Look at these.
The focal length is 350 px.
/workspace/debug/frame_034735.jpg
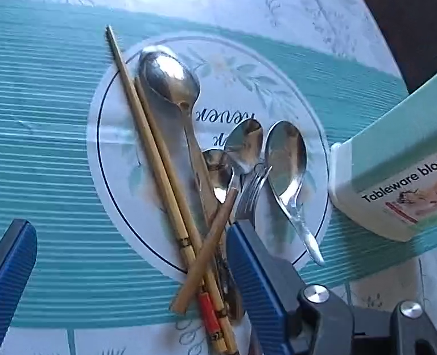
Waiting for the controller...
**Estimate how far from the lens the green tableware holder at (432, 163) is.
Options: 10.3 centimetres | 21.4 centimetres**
21.4 centimetres

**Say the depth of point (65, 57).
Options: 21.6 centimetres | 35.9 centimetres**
21.6 centimetres

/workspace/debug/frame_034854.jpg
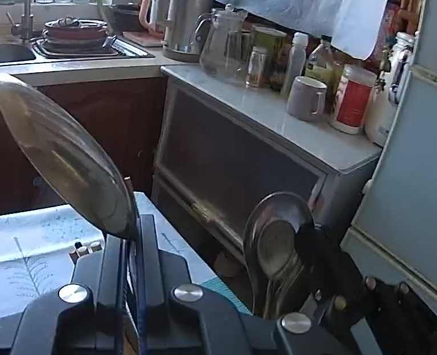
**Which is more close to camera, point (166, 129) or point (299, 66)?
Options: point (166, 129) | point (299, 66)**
point (299, 66)

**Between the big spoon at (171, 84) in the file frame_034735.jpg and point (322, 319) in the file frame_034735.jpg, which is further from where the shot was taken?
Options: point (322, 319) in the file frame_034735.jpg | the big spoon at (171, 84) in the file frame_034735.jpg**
the big spoon at (171, 84) in the file frame_034735.jpg

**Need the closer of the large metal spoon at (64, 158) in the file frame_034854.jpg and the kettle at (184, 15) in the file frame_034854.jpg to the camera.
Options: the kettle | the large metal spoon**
the large metal spoon

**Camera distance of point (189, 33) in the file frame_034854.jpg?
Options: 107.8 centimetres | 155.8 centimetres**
107.8 centimetres

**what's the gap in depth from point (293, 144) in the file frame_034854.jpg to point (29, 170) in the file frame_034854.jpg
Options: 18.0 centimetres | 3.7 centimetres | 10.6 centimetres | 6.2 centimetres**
18.0 centimetres

